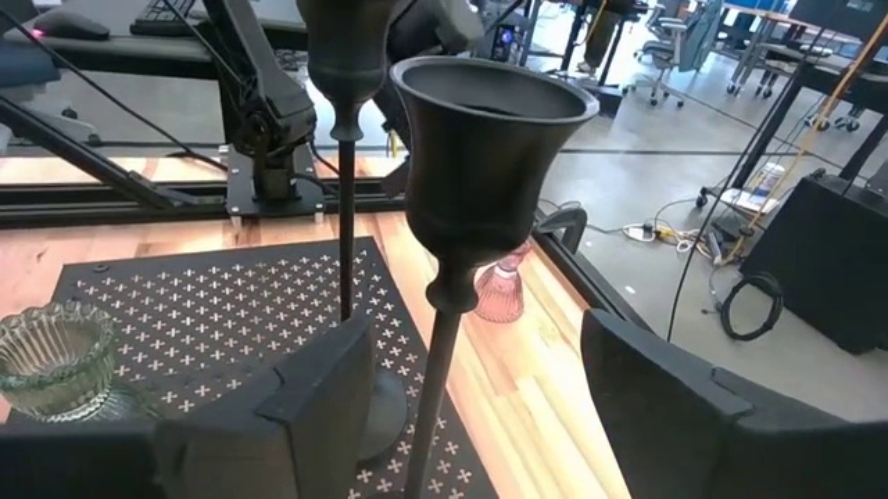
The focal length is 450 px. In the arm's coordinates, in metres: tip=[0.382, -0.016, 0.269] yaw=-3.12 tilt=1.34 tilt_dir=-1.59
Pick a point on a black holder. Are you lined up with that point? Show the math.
Black holder: at (494, 124)
Going straight down, the gripper lands at: (484, 328)
Offset right in the image ≈ -0.009 m (as if seen from straight overhead; perspective puts the point's pixel right of the landing spot)
Offset up in the image ≈ -0.007 m (as if seen from straight overhead; perspective puts the point's pixel above the landing spot)
Image right, in the arm's axes = (cos(yaw), sin(yaw)) = (cos(-3.12), sin(-3.12)) = (-1.000, -0.022)
Image up, in the arm's axes = (-sin(yaw), cos(yaw)) = (0.022, -1.000)
Move = offset right * image right + offset up * image up = -0.009 * (-1.000, -0.022) + (-0.007) * (0.022, -1.000) = (0.009, 0.007) m
Target = tip + move = (0.382, -0.016) + (0.009, 0.007) = (0.391, -0.009) m
Distance to move = sqrt(0.009^2 + 0.007^2) = 0.011 m
Lined up (within 0.02 m)? 0.011 < 0.02, so yes
